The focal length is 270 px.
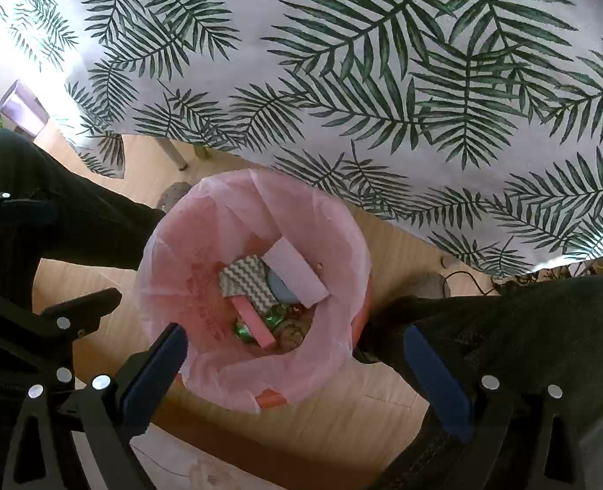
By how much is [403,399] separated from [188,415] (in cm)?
51.2

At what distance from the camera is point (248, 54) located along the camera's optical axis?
0.532 ft

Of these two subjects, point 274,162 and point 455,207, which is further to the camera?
point 274,162

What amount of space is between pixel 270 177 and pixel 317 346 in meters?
0.235

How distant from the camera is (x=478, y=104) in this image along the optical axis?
4.88 inches

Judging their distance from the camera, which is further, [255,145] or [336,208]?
[336,208]

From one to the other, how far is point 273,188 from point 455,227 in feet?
0.785

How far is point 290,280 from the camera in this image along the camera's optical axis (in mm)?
488

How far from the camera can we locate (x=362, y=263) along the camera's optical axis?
31.6cm

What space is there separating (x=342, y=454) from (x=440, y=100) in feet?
2.205

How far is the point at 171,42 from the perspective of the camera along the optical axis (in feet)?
0.528

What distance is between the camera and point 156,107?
258 mm

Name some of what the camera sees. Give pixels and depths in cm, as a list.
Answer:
- grey zigzag cloth (244, 282): 50.4 cm
- palm-leaf cloth (384, 69): 13.7 cm
- pink liner (209, 232): 41.5 cm
- white sponge block (294, 272): 47.8 cm
- green foil wrapper (273, 314): 50.5 cm

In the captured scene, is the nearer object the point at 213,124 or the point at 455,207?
the point at 455,207

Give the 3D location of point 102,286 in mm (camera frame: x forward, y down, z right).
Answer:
(608, 115, -563)

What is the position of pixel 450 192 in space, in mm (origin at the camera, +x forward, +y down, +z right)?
(220, -49, 138)

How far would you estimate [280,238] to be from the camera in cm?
48.2

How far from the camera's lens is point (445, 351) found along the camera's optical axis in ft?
0.259
